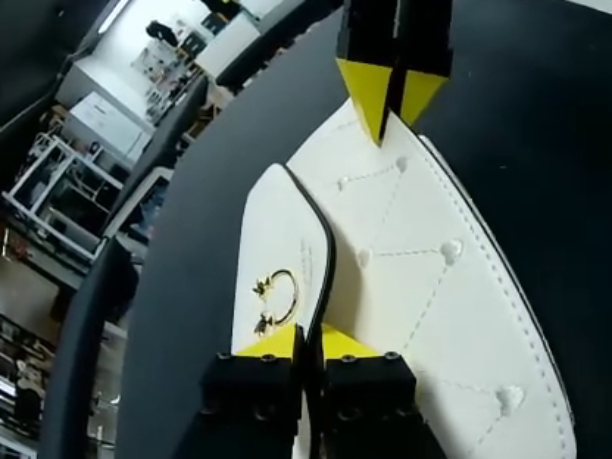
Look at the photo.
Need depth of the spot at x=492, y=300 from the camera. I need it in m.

0.08 m

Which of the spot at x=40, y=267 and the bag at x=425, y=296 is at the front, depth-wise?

the bag at x=425, y=296

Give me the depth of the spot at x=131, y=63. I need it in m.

4.78 m

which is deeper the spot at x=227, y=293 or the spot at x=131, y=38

the spot at x=131, y=38

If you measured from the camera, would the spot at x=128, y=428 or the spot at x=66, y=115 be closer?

the spot at x=128, y=428

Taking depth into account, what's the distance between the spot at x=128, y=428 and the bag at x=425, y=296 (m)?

0.38 m

